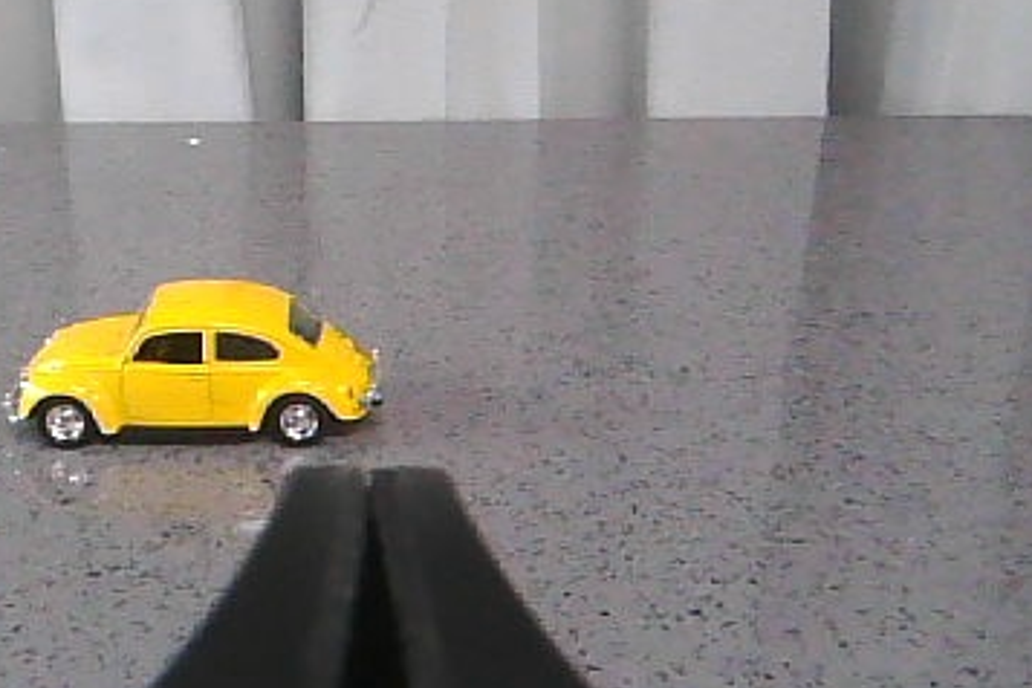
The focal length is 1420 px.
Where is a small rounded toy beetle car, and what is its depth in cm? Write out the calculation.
Pixel: (224, 354)
Edges: (26, 365), (373, 361)
Span in the image = √((373 - 26)² + (365 - 361)²) = 347 px
True span ≈ 10.5 cm
Distance = focal length × true span / span in the image = 1420 × 10.5 / 347 = 43.0 cm
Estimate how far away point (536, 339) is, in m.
0.493
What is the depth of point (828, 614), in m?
0.342
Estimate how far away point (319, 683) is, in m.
0.081
